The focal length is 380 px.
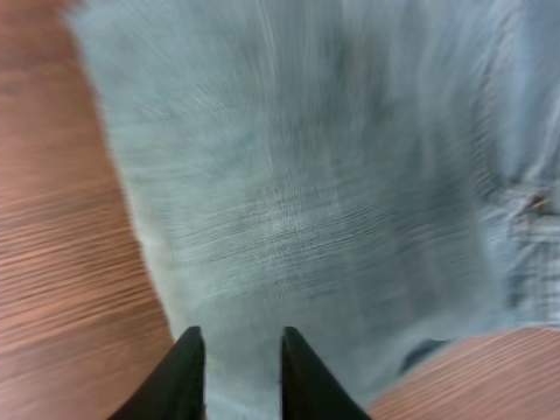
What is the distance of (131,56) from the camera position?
0.153m

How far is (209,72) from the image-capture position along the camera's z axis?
166 mm

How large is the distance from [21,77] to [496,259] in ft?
0.916

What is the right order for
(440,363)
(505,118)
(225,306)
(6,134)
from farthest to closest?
1. (440,363)
2. (505,118)
3. (225,306)
4. (6,134)

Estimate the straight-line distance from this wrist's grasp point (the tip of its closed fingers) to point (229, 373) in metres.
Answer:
0.122

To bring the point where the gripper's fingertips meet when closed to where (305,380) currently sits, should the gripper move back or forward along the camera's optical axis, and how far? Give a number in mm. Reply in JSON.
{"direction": "back", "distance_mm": 28}

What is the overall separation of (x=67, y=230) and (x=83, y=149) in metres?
0.036

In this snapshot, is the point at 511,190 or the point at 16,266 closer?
the point at 16,266

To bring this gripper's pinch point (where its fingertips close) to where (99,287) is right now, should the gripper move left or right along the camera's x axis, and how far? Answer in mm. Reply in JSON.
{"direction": "left", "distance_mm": 74}

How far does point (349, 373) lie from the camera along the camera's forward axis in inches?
9.35

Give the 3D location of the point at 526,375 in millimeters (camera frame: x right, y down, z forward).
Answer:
(204, 137, 331)

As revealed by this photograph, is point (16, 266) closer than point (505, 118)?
Yes

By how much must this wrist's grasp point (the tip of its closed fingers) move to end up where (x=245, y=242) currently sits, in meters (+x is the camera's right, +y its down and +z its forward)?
(-0.008, -0.018, 0.098)

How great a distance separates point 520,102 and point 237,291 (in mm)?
188

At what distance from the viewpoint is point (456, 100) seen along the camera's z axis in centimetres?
21.9

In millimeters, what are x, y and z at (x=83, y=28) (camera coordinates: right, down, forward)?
(-79, -73, 144)

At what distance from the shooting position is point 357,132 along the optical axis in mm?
203

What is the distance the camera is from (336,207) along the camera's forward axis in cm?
20.9

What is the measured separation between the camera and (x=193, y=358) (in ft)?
0.248

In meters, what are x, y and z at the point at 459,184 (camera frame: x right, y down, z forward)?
(0.106, -0.015, 0.236)

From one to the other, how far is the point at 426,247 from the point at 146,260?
165mm

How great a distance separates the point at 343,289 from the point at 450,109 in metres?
0.118

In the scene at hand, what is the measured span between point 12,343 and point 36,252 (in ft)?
0.144

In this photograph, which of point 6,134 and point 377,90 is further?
point 377,90

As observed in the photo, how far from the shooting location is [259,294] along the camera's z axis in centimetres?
20.2

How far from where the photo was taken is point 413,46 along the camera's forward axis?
203 mm

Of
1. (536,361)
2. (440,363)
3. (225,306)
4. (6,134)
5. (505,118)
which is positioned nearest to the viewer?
(6,134)
